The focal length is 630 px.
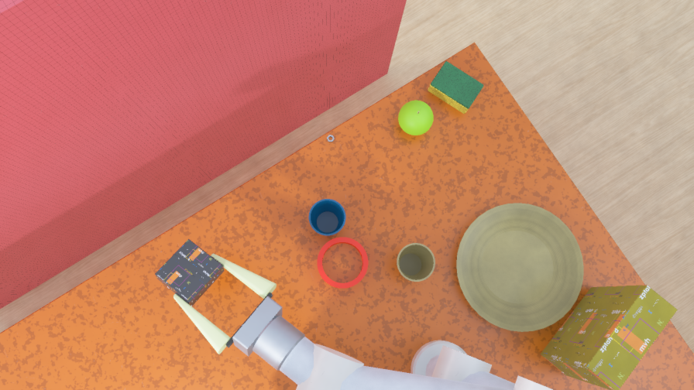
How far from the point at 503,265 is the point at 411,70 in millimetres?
964

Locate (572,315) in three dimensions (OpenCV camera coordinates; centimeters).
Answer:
(42.1, 22.5, 117.0)

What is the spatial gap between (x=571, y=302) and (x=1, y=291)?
1.45 metres

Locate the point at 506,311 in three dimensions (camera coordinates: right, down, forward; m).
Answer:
(0.299, 0.218, 1.172)

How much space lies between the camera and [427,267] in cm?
114.2

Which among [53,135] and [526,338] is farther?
[526,338]

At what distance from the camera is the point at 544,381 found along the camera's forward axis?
3.816 feet

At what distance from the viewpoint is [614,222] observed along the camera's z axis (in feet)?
6.34

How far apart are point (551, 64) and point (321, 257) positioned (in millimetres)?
1220

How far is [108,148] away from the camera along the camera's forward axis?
126.8 centimetres

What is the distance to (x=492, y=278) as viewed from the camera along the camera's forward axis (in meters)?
1.19

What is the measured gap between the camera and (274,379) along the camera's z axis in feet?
3.77

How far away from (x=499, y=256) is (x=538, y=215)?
4.28 inches

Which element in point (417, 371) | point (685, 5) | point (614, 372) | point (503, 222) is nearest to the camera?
point (614, 372)

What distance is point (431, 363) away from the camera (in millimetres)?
1105

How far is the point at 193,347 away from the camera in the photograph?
1155 mm

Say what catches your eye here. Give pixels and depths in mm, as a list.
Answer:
- plate (520, 267): 1192 mm
- box (609, 334): 972 mm
- cup (416, 262): 1188 mm

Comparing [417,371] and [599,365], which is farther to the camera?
[417,371]
